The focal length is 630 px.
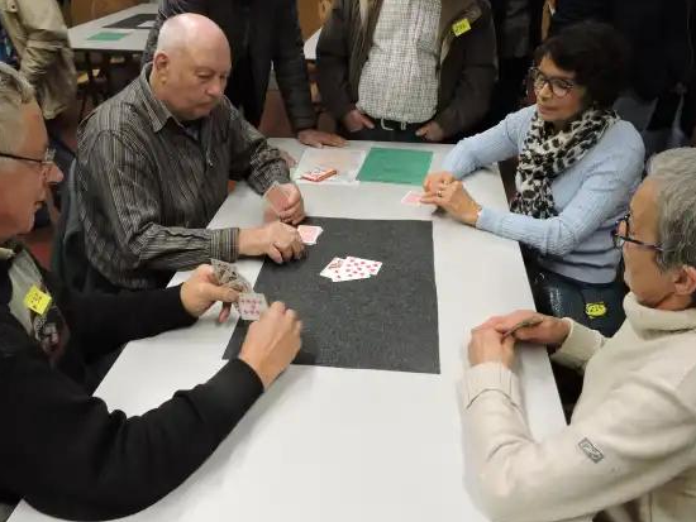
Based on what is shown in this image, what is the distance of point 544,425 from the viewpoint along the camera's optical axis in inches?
44.4

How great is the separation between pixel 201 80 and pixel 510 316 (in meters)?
0.99

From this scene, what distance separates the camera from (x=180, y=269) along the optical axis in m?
1.60

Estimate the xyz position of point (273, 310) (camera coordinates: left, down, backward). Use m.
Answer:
(0.15, 0.10, -1.26)

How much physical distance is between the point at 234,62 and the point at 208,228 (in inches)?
37.8

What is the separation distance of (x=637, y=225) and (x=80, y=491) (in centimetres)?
94

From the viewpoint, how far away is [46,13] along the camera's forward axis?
291 cm

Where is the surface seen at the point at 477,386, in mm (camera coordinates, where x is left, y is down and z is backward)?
(-228, 220, -1134)

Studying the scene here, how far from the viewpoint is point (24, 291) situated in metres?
1.12

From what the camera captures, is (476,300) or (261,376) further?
(476,300)

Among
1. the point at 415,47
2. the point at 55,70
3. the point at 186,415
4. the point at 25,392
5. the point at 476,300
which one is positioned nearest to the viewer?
the point at 25,392

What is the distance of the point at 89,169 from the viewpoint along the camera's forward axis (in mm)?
1615

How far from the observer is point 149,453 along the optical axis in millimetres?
947

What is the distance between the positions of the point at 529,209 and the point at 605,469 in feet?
3.88

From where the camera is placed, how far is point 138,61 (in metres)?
4.38

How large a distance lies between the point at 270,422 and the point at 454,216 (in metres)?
0.95

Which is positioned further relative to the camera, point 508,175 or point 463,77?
point 508,175

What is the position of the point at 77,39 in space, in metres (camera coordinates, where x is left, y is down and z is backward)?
(1.78, -1.45, -4.07)

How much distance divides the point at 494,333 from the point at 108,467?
2.43 feet

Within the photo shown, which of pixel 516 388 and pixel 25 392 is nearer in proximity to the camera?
pixel 25 392

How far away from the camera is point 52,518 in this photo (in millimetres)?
935

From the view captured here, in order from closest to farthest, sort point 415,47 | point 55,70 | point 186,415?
point 186,415 → point 415,47 → point 55,70

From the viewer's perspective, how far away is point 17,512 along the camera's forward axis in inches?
37.1
